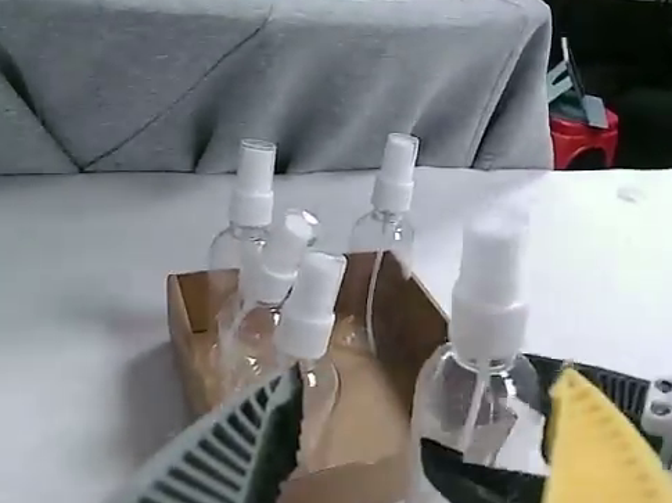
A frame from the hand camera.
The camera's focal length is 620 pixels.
How far is the surface at (33, 366) away from the surface at (252, 473)?
a) 326 mm
b) 1735 mm
c) 994 mm
d) 569 mm
Answer: a
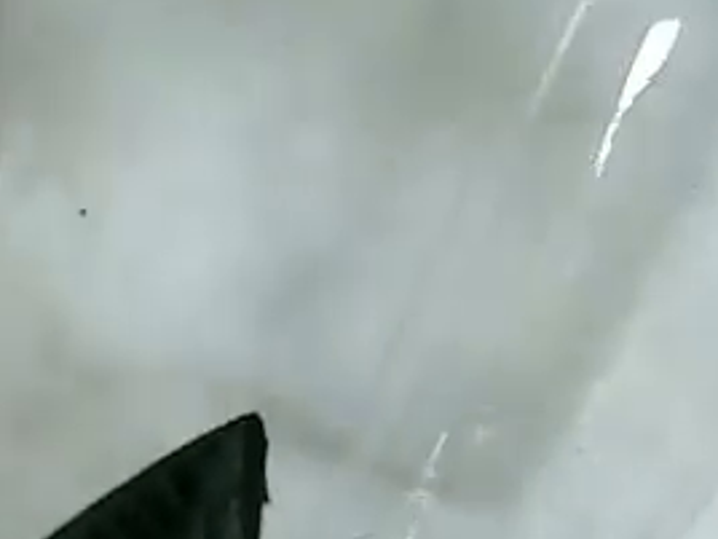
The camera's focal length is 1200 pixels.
How far is the surface at (41, 390) away from the surface at (405, 226)?
a) 97 mm
b) 60 mm
Answer: b
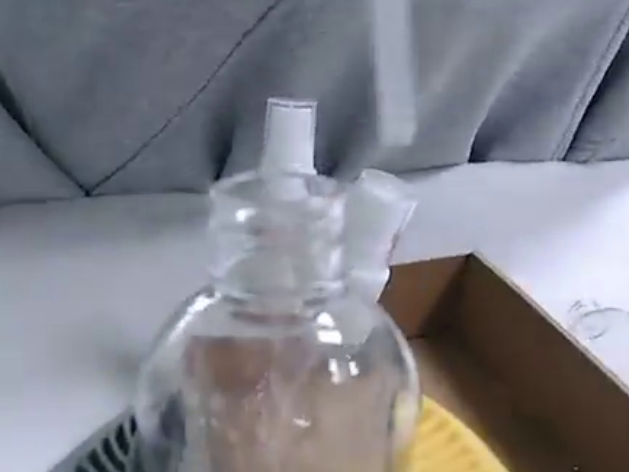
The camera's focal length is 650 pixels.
How far is the cardboard box at (525, 366) away from the surface at (546, 418)?
a) 15 mm
b) 25 mm
Answer: b
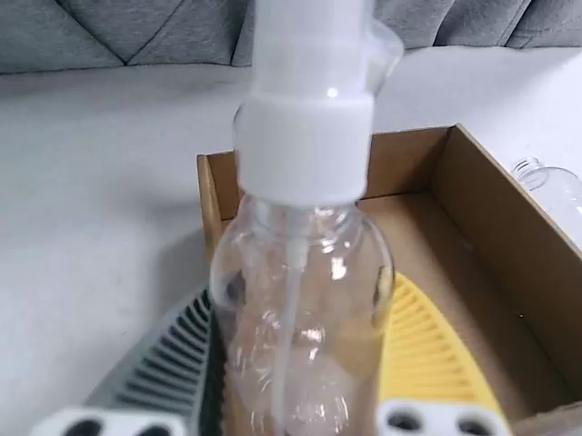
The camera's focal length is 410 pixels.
How far is the surface at (463, 191) away from the surface at (146, 263)?
a) 96 mm
b) 198 mm
Answer: b
